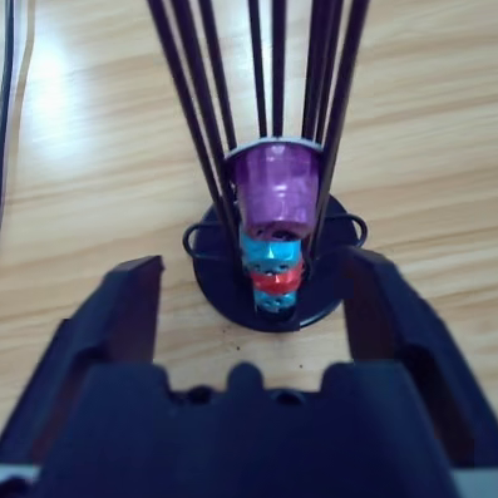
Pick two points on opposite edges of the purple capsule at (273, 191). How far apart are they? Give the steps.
Actual size: about 2.6 cm
Edge pixels: (237, 191), (317, 191)
Apparent size = 317 - 237 = 80 px
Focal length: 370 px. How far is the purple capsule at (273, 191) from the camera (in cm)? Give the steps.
Distance from the camera = focal length * actual size / apparent size = 370 * 2.6 / 80 = 12.0 cm
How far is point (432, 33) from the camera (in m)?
0.30
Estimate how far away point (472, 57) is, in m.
0.29
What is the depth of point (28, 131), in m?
0.30
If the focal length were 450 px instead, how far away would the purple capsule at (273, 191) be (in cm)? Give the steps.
Distance from the camera = focal length * actual size / apparent size = 450 * 2.6 / 80 = 14.6 cm
